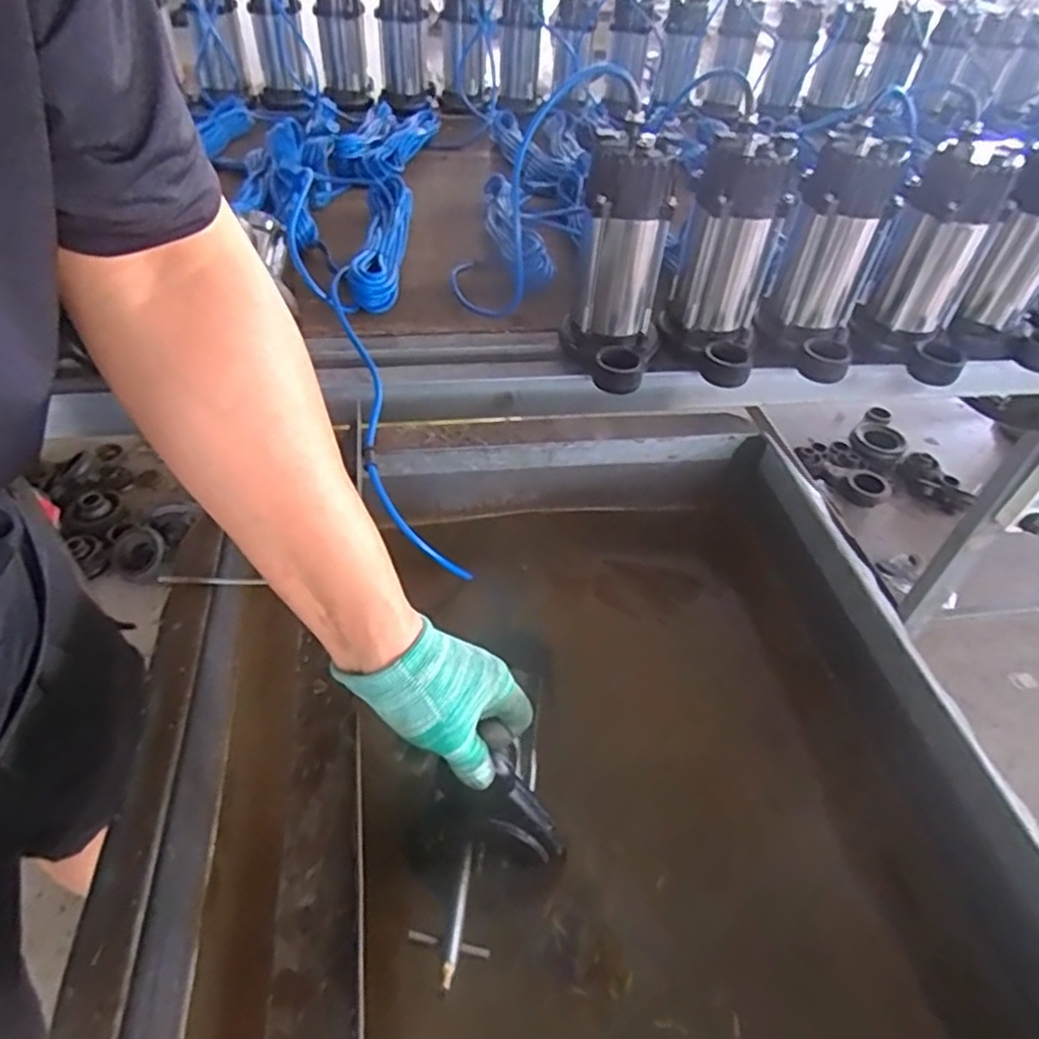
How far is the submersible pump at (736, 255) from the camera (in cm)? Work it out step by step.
Opposite edges: (773, 133), (712, 383)
Real size ≈ 28.8 cm
Apparent size = √((773 − 712)² + (383 − 133)²) = 257 px
Focal length ≈ 650 px
Distance from the camera = focal length × real size ÷ apparent size = 650 × 28.8 ÷ 257 = 72.8 cm
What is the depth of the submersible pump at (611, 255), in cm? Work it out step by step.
Opposite edges: (638, 117), (594, 382)
Real size ≈ 29.4 cm
Apparent size = √((638 − 594)² + (382 − 117)²) = 269 px
Distance from the camera = focal length × real size ÷ apparent size = 650 × 29.4 ÷ 269 = 71.0 cm
